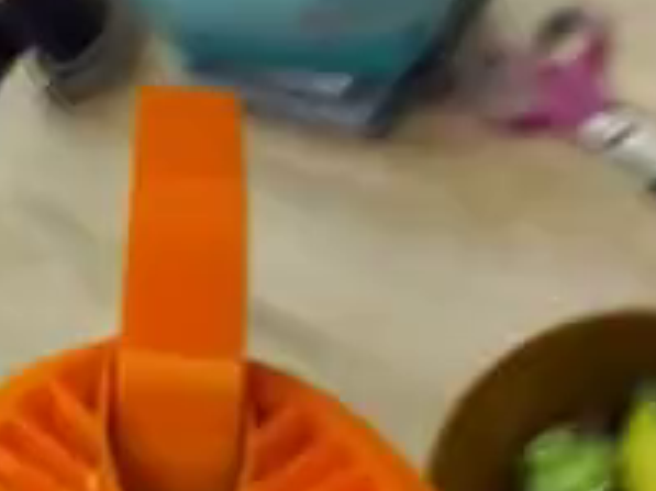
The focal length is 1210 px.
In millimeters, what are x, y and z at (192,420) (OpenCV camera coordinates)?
(-21, 27, 181)

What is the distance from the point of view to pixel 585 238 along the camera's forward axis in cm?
63.2

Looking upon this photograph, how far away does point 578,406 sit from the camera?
0.488 meters

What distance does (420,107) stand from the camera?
2.467ft

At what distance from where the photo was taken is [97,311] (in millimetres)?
796

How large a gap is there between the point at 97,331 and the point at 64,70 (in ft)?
0.819

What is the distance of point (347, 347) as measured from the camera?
0.665 m

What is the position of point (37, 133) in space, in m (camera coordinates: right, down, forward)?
(-0.238, -0.093, 0.975)

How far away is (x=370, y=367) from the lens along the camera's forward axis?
0.649 m

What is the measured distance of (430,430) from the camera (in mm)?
607

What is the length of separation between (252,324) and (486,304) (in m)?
0.145

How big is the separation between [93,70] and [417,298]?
39.4cm

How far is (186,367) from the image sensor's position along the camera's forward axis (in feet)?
0.595

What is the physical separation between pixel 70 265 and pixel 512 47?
0.331 m

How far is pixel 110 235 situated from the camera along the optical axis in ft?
2.750

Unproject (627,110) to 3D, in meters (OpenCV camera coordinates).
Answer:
(0.153, -0.069, 0.670)
